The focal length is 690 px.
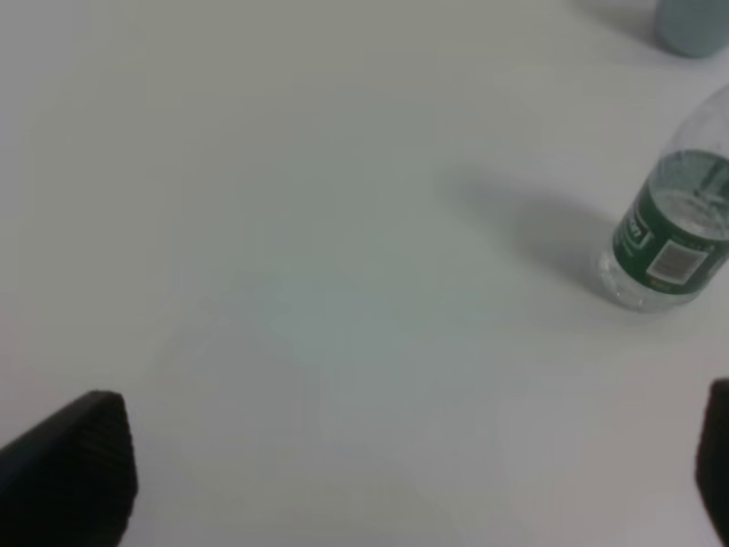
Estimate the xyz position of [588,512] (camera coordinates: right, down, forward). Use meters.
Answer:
(0.102, 0.111, 0.329)

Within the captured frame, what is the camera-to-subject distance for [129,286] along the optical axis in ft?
1.307

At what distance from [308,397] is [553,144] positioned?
0.243 meters

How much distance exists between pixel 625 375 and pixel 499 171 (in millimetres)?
157

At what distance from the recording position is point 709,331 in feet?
1.266

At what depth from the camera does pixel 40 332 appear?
38.3 centimetres

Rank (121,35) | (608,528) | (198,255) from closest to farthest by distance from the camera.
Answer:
(608,528) → (198,255) → (121,35)

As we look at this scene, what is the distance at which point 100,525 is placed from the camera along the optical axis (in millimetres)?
116

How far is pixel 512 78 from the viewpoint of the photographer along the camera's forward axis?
0.514 metres

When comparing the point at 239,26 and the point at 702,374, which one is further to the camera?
the point at 239,26

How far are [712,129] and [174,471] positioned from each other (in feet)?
0.961

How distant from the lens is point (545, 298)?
15.71 inches

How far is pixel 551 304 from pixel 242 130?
9.63 inches

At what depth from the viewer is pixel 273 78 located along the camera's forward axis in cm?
51.4

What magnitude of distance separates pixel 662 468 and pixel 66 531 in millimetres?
306

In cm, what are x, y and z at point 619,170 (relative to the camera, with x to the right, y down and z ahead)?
(16.2, -7.0, 45.6)

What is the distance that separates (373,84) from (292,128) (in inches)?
2.79

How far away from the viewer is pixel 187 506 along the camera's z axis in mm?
331

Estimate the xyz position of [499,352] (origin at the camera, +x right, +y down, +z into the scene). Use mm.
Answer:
(70, 41, 378)

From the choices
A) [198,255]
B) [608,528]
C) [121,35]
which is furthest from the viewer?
[121,35]

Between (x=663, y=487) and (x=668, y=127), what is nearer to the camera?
(x=663, y=487)

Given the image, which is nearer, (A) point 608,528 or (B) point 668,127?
(A) point 608,528

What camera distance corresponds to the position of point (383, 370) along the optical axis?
0.370m
